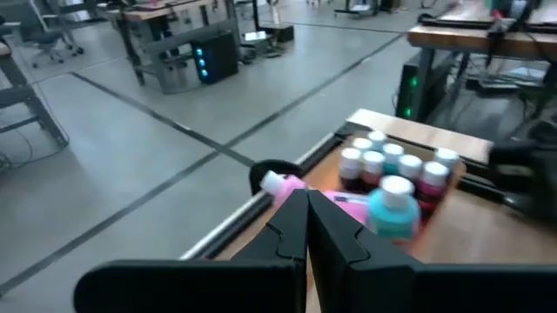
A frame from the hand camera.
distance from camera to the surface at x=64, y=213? I'd estimate 1.78 m.
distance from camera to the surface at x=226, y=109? I'd estimate 2.78 m.
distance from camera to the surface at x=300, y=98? I'd estimate 2.82 m.
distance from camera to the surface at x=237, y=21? I'd estimate 3.44 m.
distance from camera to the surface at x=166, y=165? I'd estimate 2.09 m.
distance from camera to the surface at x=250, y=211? I'd estimate 0.48 m.
